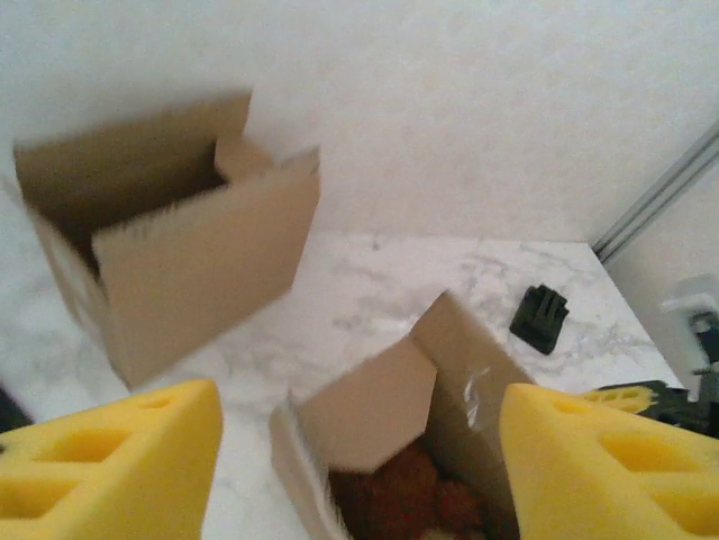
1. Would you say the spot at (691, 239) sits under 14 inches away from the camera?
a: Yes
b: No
b
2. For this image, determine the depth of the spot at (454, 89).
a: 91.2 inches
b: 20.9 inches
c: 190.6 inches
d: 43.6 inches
b
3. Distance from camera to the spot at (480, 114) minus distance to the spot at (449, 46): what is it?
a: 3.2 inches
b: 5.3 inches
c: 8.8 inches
a
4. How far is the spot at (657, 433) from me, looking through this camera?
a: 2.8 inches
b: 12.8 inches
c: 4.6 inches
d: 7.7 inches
a
